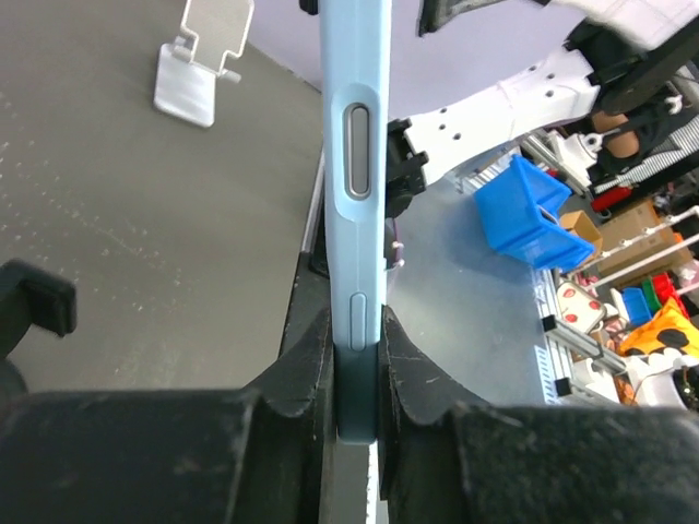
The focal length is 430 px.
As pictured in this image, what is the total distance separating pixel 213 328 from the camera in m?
0.391

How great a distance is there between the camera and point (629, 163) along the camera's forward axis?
1.508 m

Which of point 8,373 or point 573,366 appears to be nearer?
point 8,373

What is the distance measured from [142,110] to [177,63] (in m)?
0.093

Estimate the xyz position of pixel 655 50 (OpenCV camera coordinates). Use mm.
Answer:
(278, -196, 390)

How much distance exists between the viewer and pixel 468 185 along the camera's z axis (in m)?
0.884

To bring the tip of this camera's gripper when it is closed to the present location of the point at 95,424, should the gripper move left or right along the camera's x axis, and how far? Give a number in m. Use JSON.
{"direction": "left", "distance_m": 0.021}

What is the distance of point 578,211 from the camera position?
3.524 m

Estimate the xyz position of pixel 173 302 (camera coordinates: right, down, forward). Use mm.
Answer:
(-162, 36, 378)

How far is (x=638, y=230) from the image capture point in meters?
3.796

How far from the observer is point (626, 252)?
353.1 centimetres

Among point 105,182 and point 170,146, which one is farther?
point 170,146

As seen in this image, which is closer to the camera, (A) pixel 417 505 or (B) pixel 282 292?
(A) pixel 417 505

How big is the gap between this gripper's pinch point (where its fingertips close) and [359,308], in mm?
49

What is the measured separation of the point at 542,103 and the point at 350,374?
0.422 meters

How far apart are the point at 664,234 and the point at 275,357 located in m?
3.866

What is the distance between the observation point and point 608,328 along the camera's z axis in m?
3.001

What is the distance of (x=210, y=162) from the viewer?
47.9 centimetres

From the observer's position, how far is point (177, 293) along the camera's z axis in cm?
38.4

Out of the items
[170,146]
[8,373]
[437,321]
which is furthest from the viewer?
[437,321]

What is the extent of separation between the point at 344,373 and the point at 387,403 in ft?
0.090

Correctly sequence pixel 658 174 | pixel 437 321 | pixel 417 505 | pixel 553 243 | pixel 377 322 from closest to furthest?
pixel 417 505 < pixel 377 322 < pixel 437 321 < pixel 553 243 < pixel 658 174

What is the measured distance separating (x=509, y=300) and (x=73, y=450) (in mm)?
798

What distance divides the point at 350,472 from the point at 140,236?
29.4 cm

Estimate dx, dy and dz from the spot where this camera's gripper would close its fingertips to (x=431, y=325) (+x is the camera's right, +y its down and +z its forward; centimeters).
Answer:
(10.6, 6.8, 44.3)

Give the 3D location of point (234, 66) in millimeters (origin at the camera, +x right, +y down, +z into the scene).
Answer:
(-167, -272, 586)

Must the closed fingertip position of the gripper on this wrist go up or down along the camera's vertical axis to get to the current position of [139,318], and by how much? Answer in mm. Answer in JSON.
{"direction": "down", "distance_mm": 27}
